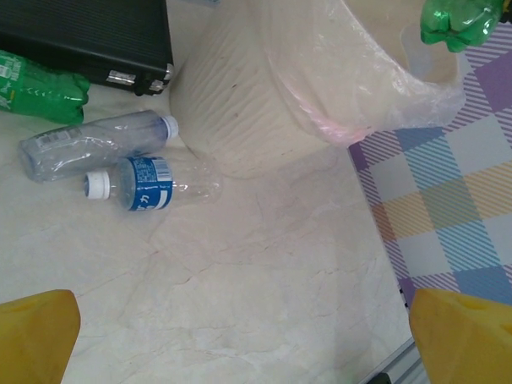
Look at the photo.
<question>If this photo were flipped top-to-bottom, which side of the green bottle at (27, 92) would the blue-labelled bottle at (149, 185) be on: left or right? Return JSON.</question>
<answer>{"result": "right"}</answer>
<question>Splitting the photo into two halves along a vertical line through the gripper, is the blue-labelled bottle at (149, 185) missing from the right or left part? Return JSON.</question>
<answer>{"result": "right"}</answer>
<question>If the image were flipped top to bottom before planning, on which side, left or right, would the green bottle at (27, 92) appear? Return JSON.</question>
<answer>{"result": "left"}</answer>
